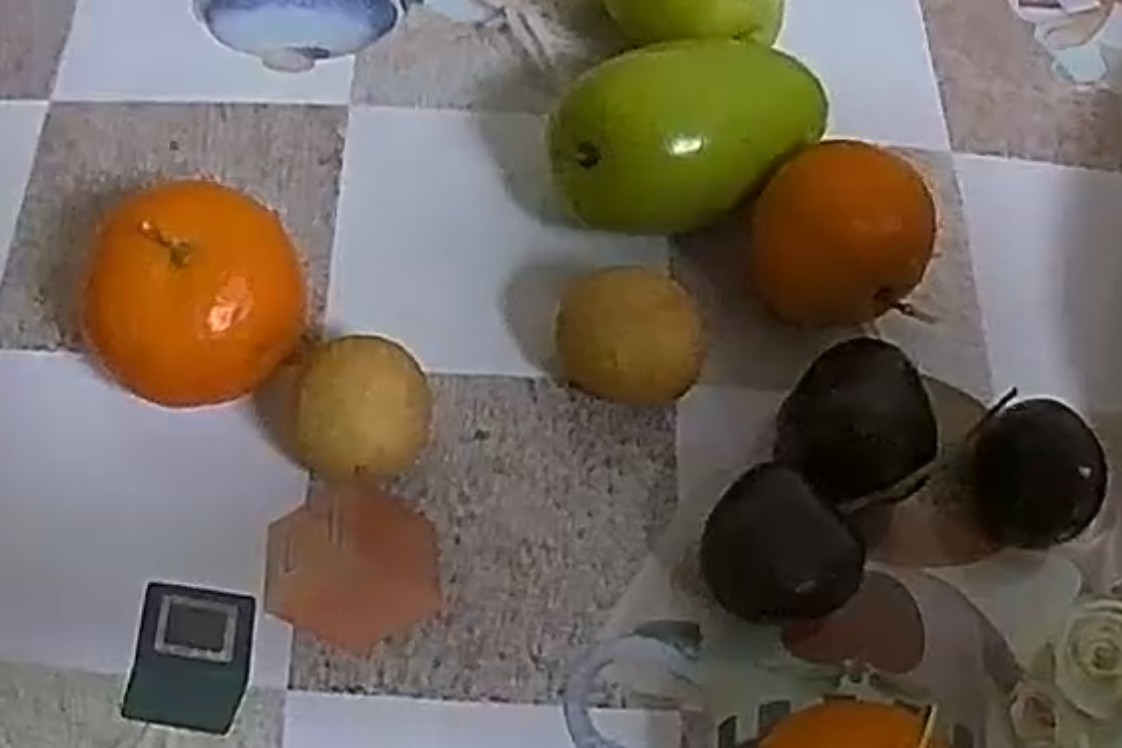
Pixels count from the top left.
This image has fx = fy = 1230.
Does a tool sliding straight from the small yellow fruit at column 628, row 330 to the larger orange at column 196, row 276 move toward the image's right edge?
no
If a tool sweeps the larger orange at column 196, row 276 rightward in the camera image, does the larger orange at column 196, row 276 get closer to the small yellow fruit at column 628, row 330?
yes
